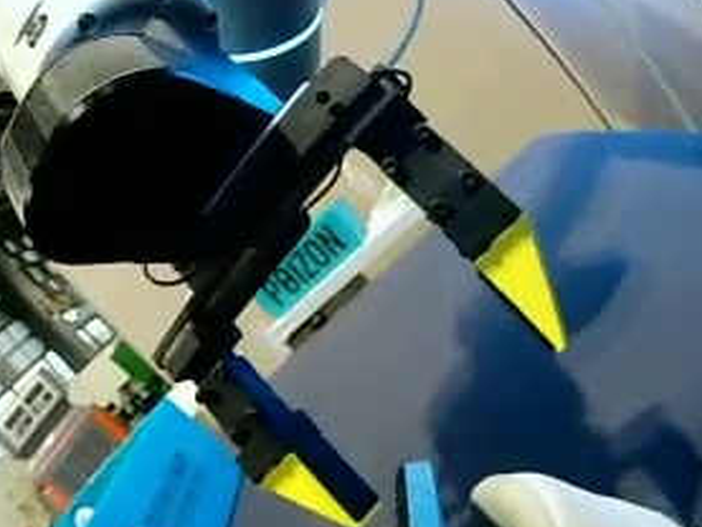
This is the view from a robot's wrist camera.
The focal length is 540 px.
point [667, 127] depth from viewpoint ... 74.4 inches
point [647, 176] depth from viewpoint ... 17.4 inches
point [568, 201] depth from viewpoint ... 21.4 inches
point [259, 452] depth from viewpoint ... 6.9 inches
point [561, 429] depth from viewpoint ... 10.9 inches
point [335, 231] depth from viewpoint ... 68.5 inches
